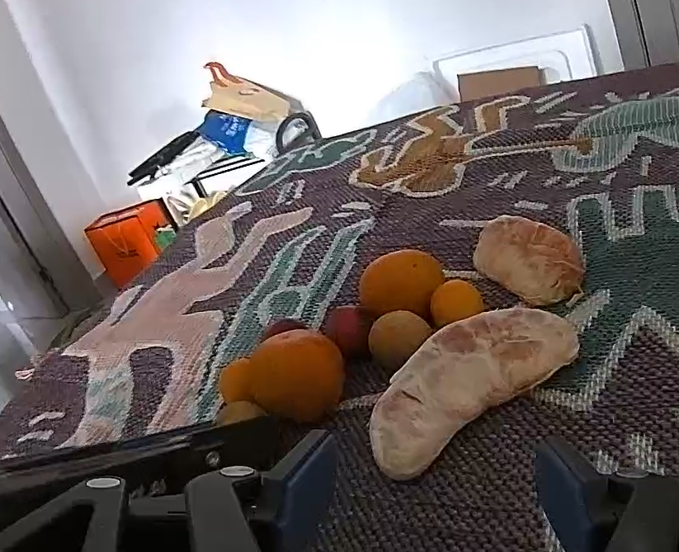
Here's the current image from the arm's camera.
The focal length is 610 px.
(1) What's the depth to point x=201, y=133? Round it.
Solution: 2.0m
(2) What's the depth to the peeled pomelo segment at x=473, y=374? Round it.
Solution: 0.2m
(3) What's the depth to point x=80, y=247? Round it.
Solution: 2.7m
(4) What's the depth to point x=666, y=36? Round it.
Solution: 1.4m
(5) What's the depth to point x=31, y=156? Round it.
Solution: 2.5m
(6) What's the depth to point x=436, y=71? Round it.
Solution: 1.7m
